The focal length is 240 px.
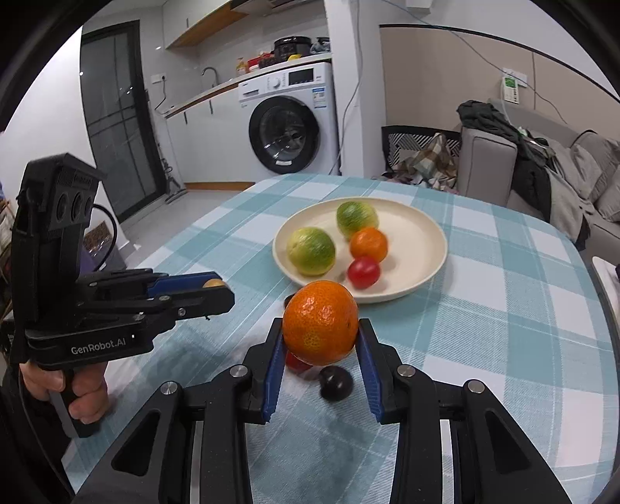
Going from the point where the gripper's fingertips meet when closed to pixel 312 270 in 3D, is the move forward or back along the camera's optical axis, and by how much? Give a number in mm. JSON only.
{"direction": "forward", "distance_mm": 105}

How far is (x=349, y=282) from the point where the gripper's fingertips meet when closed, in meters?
0.10

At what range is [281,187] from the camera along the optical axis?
0.49 metres

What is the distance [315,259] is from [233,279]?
0.11 metres

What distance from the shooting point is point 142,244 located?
1422mm

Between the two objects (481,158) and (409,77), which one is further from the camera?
(409,77)

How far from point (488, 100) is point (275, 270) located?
6.243 ft

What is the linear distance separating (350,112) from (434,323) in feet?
3.94

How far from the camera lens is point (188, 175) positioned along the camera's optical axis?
6.678 feet

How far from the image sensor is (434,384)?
0.07 m

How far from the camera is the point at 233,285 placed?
263 mm

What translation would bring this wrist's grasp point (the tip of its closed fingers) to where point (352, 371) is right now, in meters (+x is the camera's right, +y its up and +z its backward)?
(0.023, -0.043, -0.041)

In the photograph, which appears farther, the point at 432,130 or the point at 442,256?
the point at 432,130

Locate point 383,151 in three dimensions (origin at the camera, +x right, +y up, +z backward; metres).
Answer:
(0.434, 0.817, -1.490)

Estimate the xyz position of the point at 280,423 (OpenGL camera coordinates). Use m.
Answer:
(-0.029, -0.110, -0.142)

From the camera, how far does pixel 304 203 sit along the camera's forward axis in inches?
16.10

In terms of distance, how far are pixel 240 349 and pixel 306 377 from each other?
67 millimetres

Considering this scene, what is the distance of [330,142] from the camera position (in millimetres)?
1157

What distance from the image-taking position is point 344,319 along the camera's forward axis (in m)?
0.11

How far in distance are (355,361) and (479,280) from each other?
16.9 cm

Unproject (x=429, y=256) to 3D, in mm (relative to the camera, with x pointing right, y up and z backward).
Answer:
(123, 13, -250)

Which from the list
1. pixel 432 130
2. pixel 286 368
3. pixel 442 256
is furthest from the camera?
pixel 432 130

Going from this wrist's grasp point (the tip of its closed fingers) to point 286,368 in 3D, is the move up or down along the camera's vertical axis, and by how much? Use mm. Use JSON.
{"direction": "down", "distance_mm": 43}

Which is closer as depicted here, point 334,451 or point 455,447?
point 455,447

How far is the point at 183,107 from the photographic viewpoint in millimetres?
1507

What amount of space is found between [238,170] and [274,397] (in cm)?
190.6

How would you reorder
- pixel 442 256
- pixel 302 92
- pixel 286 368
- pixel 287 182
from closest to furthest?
pixel 286 368, pixel 442 256, pixel 287 182, pixel 302 92
